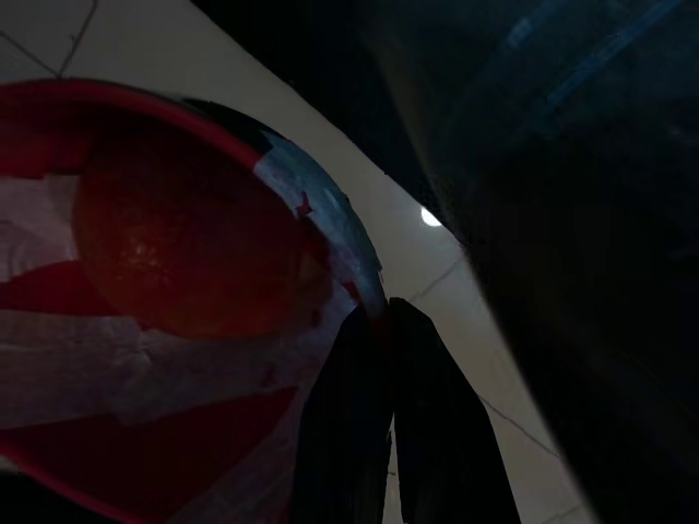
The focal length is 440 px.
**If I'm looking through this camera, how far away is the round orange fruit at pixel [187, 251]?
[A] 17 cm
[B] 144 cm
[C] 71 cm
[D] 35 cm**
A

**Tell which is farther away: the spot at pixel [23, 389] or the spot at pixel [132, 109].
[A] the spot at pixel [132, 109]
[B] the spot at pixel [23, 389]**
B

**How far would I have to move to get from the round orange fruit at pixel [187, 251] to the red bowl at pixel [44, 290] in a straight line?
[A] 9 cm
[B] 2 cm
[C] 4 cm
[D] 6 cm**
D

**In the actual world, the spot at pixel [23, 389] is how far from the spot at pixel [422, 402]?
[A] 8 cm
[B] 16 cm**
B

**Is the spot at pixel [218, 126] more in the foreground than the red bowl at pixel [44, 290]?
[A] Yes
[B] No**
A

**is the spot at pixel [422, 402] nearer to camera compared to the spot at pixel [84, 391]
[A] Yes
[B] No**
A

**Please compute the straight-line distance between the spot at pixel [180, 493] and the spot at pixel [132, 109].
[A] 7 cm
[B] 13 cm
[C] 24 cm**
B

**How far off is the spot at pixel [180, 493] from whoever took this picture?
[A] 15 cm
[B] 32 cm**
A

